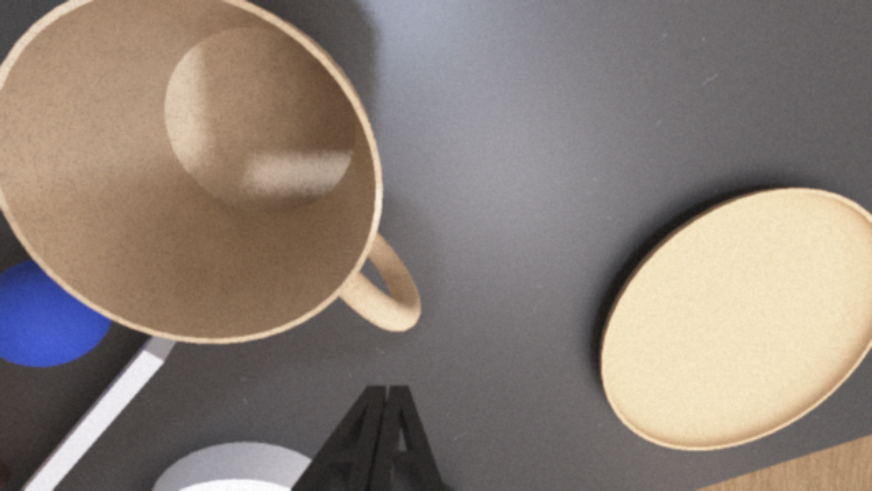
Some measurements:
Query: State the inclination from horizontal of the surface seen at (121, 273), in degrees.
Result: 87 deg
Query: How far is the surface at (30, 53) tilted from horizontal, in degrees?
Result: 88 deg
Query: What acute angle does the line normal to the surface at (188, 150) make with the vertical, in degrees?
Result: 0 deg
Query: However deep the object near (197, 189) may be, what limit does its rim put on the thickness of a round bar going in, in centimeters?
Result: 8.7 cm
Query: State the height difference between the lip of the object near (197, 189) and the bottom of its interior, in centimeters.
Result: 8.4 cm
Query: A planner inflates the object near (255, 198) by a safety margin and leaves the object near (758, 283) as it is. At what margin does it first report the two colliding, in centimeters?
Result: 10.7 cm
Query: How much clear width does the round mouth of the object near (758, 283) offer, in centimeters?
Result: 15.5 cm
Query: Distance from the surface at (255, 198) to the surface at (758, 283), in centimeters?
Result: 25.4 cm
